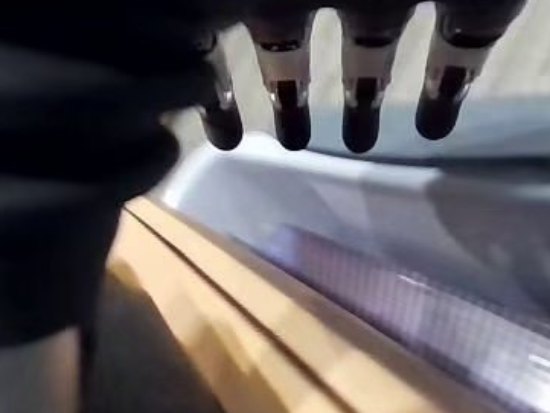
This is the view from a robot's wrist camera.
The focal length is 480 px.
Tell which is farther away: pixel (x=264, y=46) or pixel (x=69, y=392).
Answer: Pixel (x=264, y=46).
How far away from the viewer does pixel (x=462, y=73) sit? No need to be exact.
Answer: 13 cm.
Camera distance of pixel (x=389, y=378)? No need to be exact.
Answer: 10 cm.
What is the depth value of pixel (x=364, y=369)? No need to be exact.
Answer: 11 cm.
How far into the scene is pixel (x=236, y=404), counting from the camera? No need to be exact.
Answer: 11 cm.
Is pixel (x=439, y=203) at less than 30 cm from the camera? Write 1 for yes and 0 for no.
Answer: 1
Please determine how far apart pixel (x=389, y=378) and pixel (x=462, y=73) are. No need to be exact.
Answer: 8 cm.
